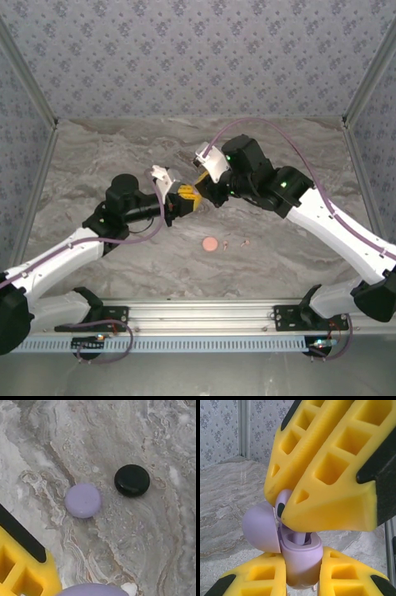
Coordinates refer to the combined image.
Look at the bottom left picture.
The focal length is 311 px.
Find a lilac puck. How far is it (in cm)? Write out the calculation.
Pixel: (82, 499)
Opposite edges: (64, 501), (101, 501)
Size in the image = 101 - 64 = 37 px
Physical size ≈ 4.9 cm
Depth = focal length * physical size / size in the image = 311 * 4.9 / 37 = 41.2 cm
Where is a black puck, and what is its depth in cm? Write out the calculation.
Pixel: (132, 480)
Opposite edges: (114, 480), (150, 480)
Size in the image = 150 - 114 = 36 px
Physical size ≈ 4.9 cm
Depth = focal length * physical size / size in the image = 311 * 4.9 / 36 = 42.3 cm
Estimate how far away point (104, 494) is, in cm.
44.0
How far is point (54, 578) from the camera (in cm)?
11.8
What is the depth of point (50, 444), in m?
0.482
